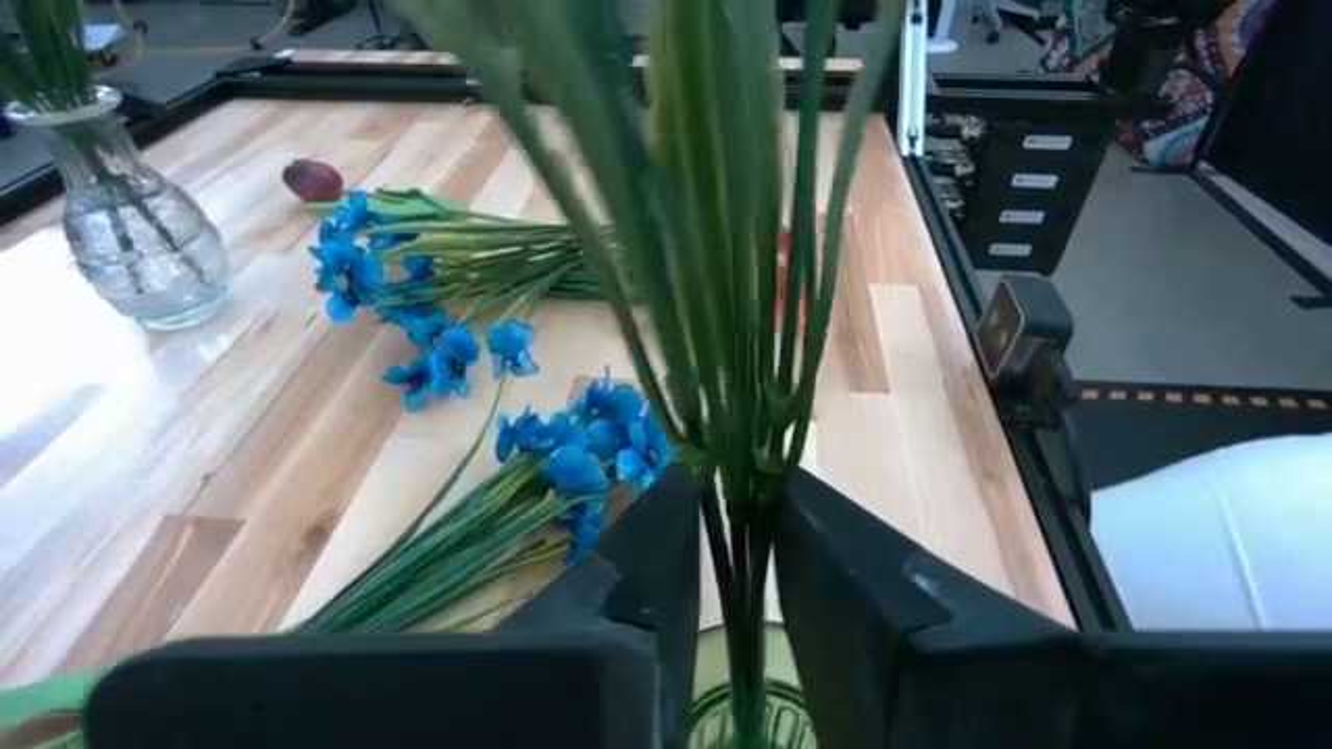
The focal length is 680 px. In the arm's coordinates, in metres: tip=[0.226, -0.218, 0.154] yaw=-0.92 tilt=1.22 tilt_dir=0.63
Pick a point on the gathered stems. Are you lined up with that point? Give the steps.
Gathered stems: at (733, 446)
Where the gripper would land if lowered straight down: (735, 498)
Gap right in the picture: about -0.002 m
Gap up in the picture: about -0.003 m
Picture right, in the arm's axes = (cos(yaw), sin(yaw)) = (cos(-0.92), sin(-0.92)) = (0.606, -0.796)
Picture up, in the arm's axes = (-sin(yaw), cos(yaw)) = (0.796, 0.606)
Move = gap right * picture right + gap up * picture up = -0.002 * (0.606, -0.796) + (-0.003) * (0.796, 0.606) = (-0.004, 0.000) m
Target = tip + move = (0.226, -0.218) + (-0.004, 0.000) = (0.222, -0.218) m
Length of the move = sqrt((-0.004)^2 + 0.000^2) = 0.004 m
Lined up (within 0.02 m)? 0.004 < 0.02, so yes
